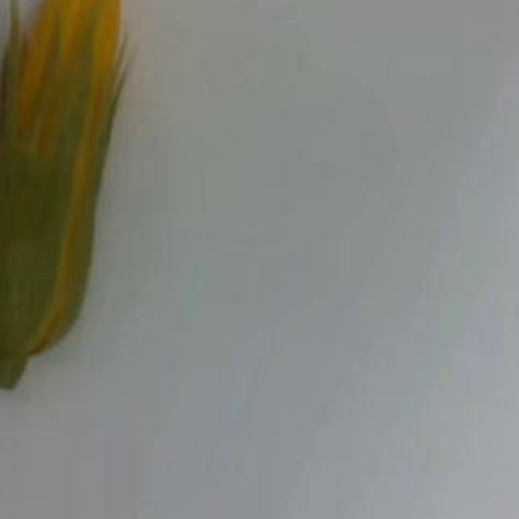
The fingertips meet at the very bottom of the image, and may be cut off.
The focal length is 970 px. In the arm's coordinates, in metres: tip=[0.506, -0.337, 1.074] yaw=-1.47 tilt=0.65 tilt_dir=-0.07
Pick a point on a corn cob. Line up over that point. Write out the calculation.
Corn cob: at (44, 169)
Going straight down, the gripper lands at: (274, 493)
Gap right in the image ≈ -0.103 m
Gap up in the image ≈ 0.137 m
Image right, in the arm's axes = (cos(yaw), sin(yaw)) = (cos(-1.47), sin(-1.47)) = (0.101, -0.995)
Image up, in the arm's axes = (-sin(yaw), cos(yaw)) = (0.995, 0.101)
Move = gap right × image right + gap up × image up = -0.103 × (0.101, -0.995) + 0.137 × (0.995, 0.101) = (0.126, 0.116) m
Target = tip + move = (0.506, -0.337) + (0.126, 0.116) = (0.632, -0.221) m
Length of the move = √(0.126² + 0.116²) = 0.171 m
Lined up to begin with (within 0.02 m)? 0.171 ≥ 0.02, so no
